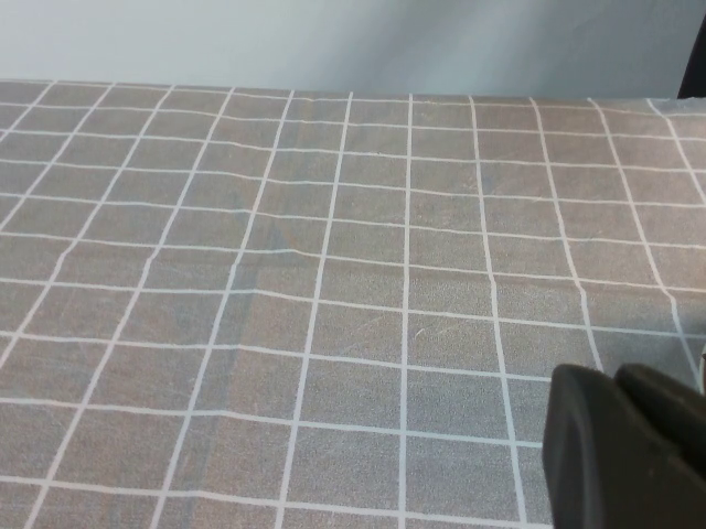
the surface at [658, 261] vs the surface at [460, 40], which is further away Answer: surface at [460, 40]
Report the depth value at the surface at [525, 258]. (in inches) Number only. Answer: 14.5
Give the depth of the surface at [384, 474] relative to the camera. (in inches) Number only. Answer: 10.7
